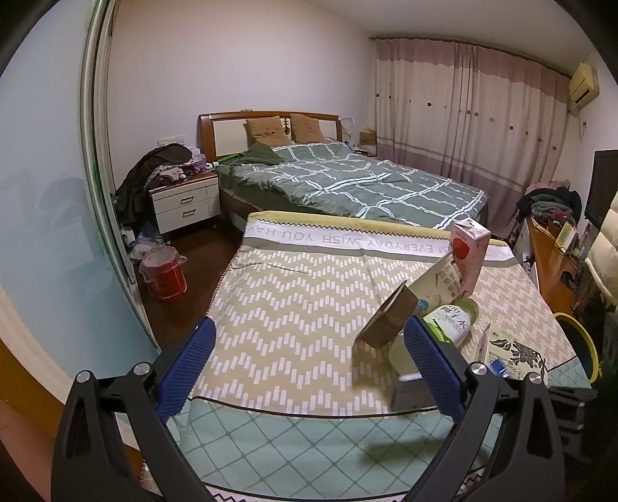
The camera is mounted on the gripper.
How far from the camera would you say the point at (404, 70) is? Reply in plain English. The depth is 95.4 in.
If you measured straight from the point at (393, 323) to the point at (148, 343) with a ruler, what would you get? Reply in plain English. Roughly 39.4 in in a straight line.
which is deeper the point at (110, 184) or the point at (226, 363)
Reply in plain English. The point at (110, 184) is more distant.
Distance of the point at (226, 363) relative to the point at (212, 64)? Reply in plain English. Straight line: 98.5 in.
